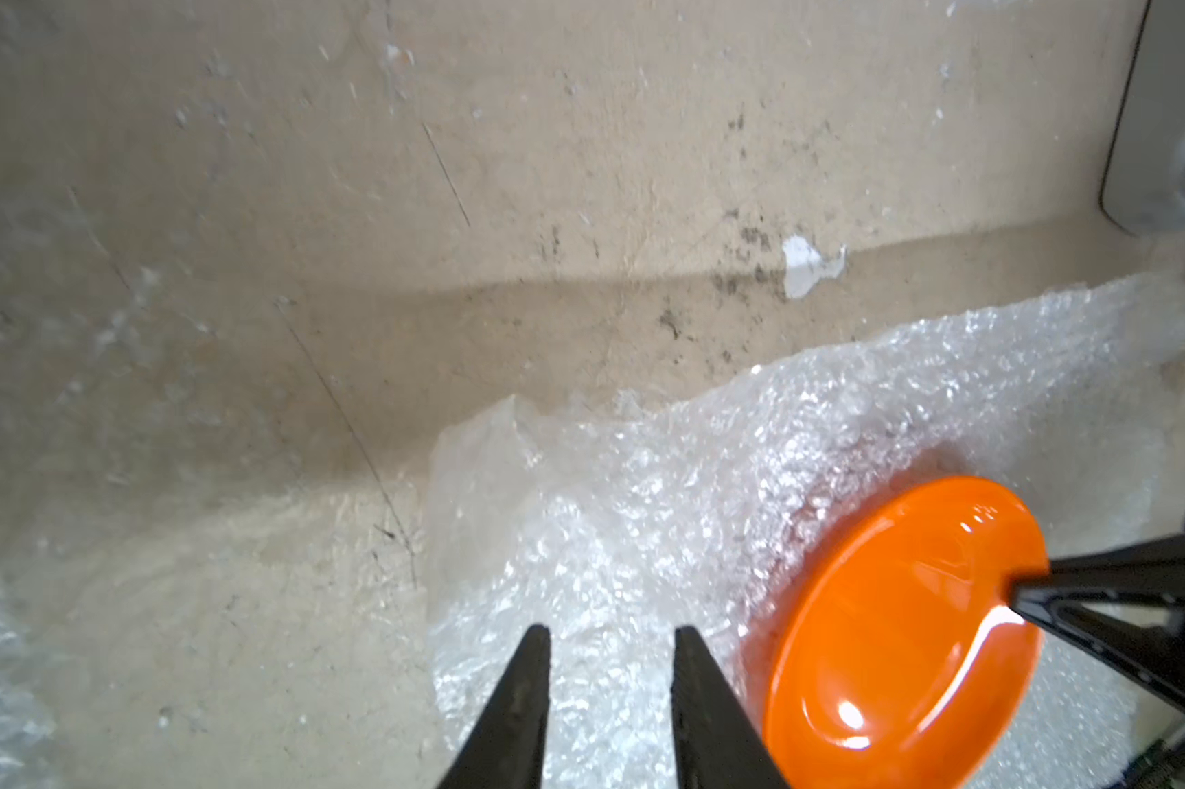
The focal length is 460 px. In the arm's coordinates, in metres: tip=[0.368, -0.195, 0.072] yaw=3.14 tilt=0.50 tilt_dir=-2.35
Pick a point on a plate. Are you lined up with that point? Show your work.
Plate: at (903, 652)
Going straight down, the gripper lands at: (546, 538)
Offset right in the image ≈ 0.166 m
Offset up in the image ≈ -0.077 m
Image right, in the arm's axes = (cos(yaw), sin(yaw)) = (cos(3.14), sin(3.14)) = (-1.000, 0.002)
Image up, in the arm's axes = (-sin(yaw), cos(yaw)) = (-0.002, -1.000)
Move = offset right * image right + offset up * image up = 0.166 * (-1.000, 0.002) + (-0.077) * (-0.002, -1.000) = (-0.166, 0.077) m
Goal = tip + move = (0.368, -0.195) + (-0.166, 0.077) = (0.202, -0.118) m
Length of the move = sqrt((-0.166)^2 + 0.077^2) = 0.183 m
Lined up (within 0.02 m)? 0.183 >= 0.02, so no
